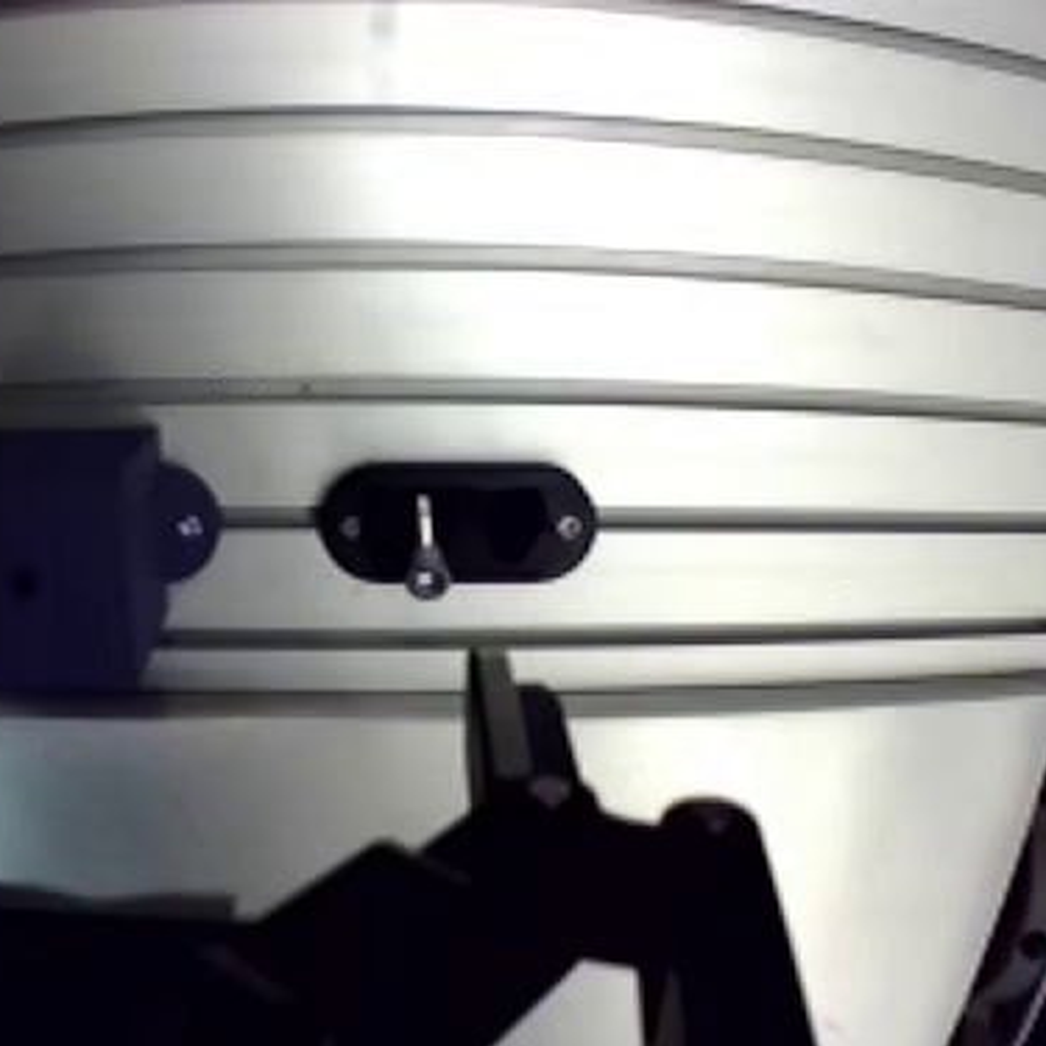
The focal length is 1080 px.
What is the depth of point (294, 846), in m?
0.445
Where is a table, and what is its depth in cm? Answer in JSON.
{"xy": [584, 171], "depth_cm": 36.7}
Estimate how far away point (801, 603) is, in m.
0.426
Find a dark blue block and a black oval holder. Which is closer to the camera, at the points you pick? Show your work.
Dark blue block: at (40, 550), depth: about 33.6 cm
Black oval holder: at (464, 523), depth: about 37.8 cm
Depths: 33.6 < 37.8
Closer: dark blue block
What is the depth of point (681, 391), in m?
0.400
